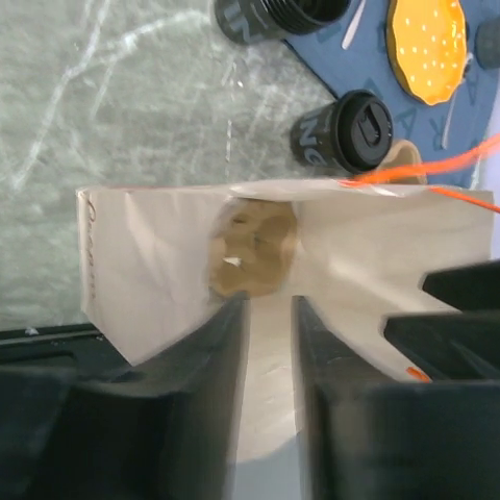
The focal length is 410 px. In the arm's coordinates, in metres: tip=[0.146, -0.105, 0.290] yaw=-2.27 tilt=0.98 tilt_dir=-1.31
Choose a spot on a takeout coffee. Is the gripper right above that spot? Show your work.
Takeout coffee: pixel (355, 130)
Spot straight below the gripper: (77, 239)
Offset right in the picture ≈ 0.241 m
Offset up in the picture ≈ 0.108 m
Picture right, in the arm's axes = (cos(yaw), sin(yaw)) = (cos(-2.27), sin(-2.27)) = (-0.644, -0.765)
Picture up, in the arm's axes = (-sin(yaw), cos(yaw)) = (0.765, -0.644)
Move = offset right × picture right + offset up × picture up = 0.241 × (-0.644, -0.765) + 0.108 × (0.765, -0.644) = (-0.073, -0.254) m
Target = tip + move = (0.146, -0.105) + (-0.073, -0.254) = (0.073, -0.359) m
Distance to move = √((-0.073)² + (-0.254)²) = 0.264 m
Lined up (within 0.02 m)? 0.264 ≥ 0.02, so no
